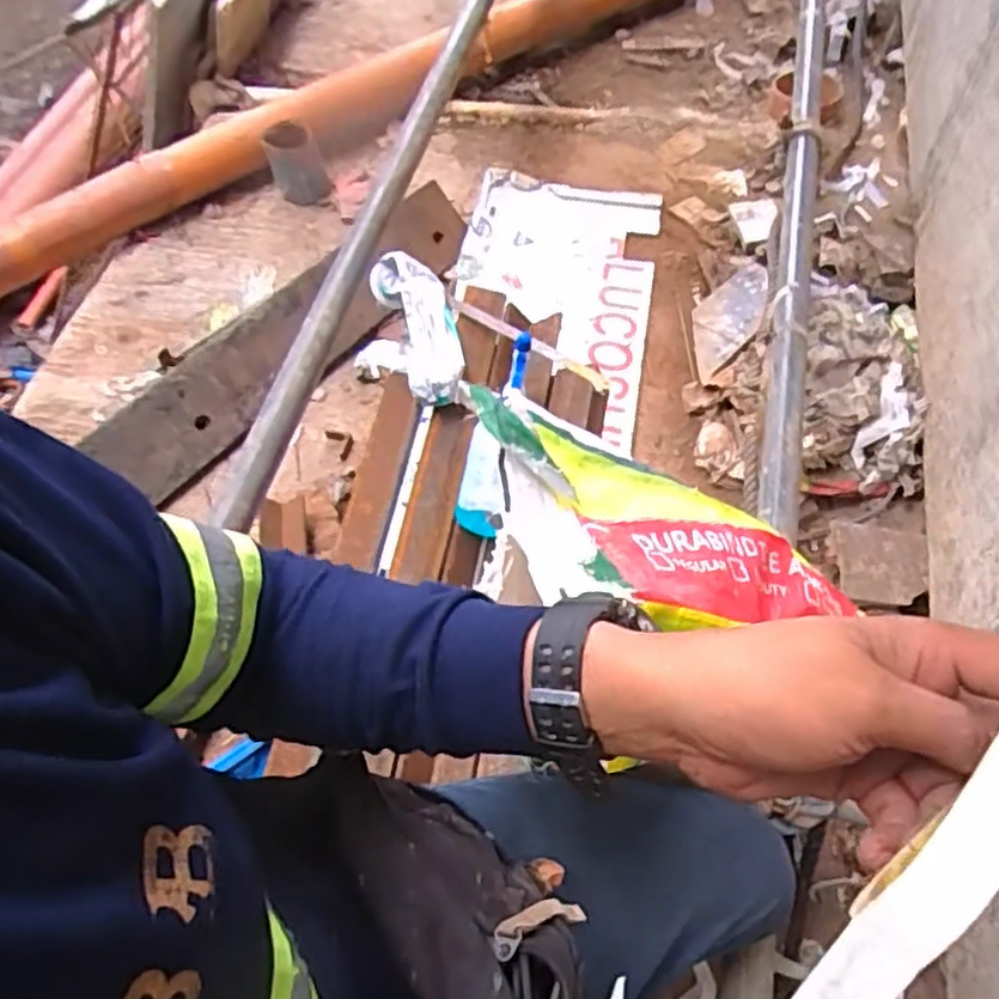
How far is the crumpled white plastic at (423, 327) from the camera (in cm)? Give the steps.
Endpoints: (414, 258), (414, 398)
Actual size ≈ 15.9 cm
Apparent size = 398 - 258 = 140 px
Focal length ≈ 790 px
Distance = focal length · actual size / apparent size = 790 · 15.9 / 140 = 89.7 cm
